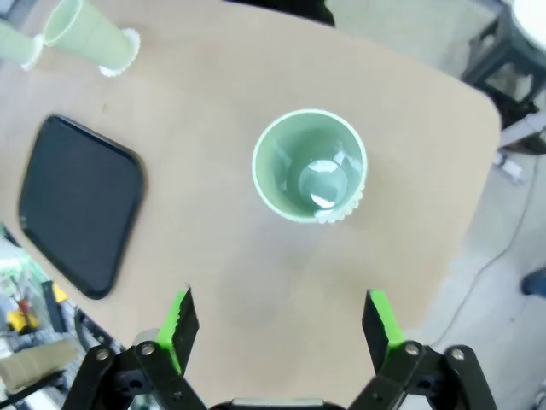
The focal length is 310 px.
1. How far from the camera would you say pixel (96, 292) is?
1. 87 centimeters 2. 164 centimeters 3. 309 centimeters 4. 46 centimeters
4
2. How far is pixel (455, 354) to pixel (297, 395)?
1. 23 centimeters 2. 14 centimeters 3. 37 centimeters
3
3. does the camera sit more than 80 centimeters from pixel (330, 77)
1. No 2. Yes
1
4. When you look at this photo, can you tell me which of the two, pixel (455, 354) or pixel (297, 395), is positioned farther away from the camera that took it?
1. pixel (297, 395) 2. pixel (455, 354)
1
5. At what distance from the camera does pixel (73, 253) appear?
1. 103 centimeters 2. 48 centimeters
2
